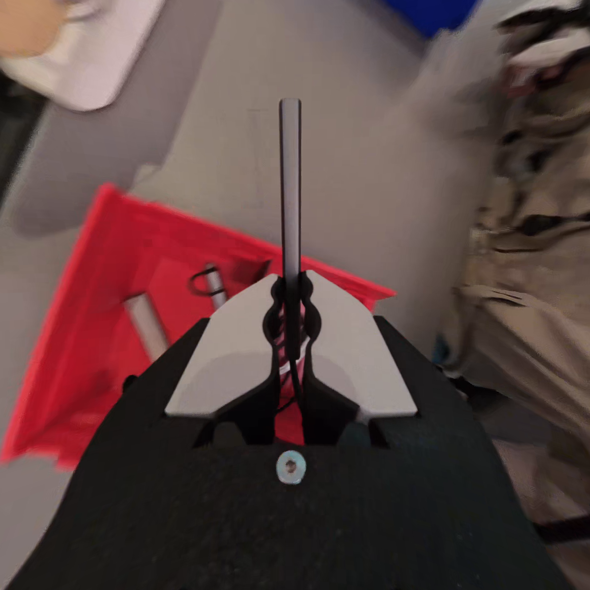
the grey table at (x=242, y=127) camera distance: 12 in.
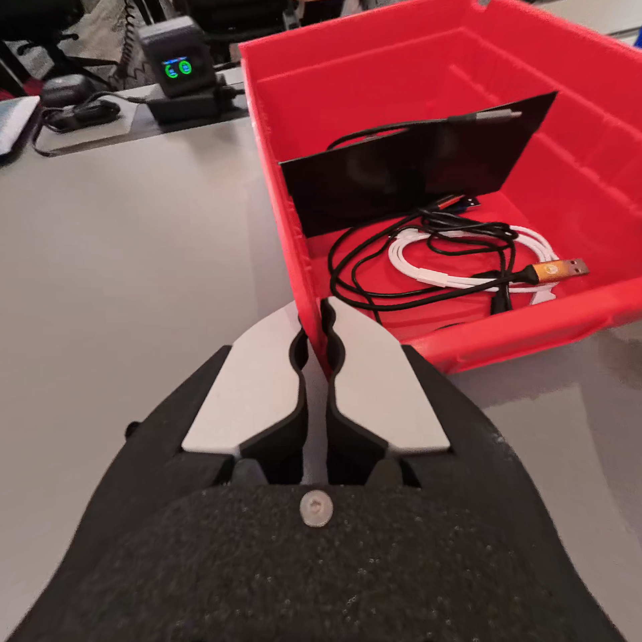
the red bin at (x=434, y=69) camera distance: 10 in.
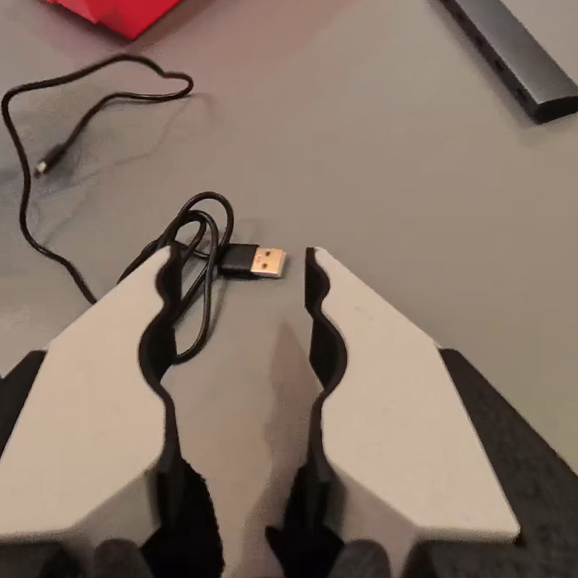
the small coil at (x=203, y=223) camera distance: 9 in.
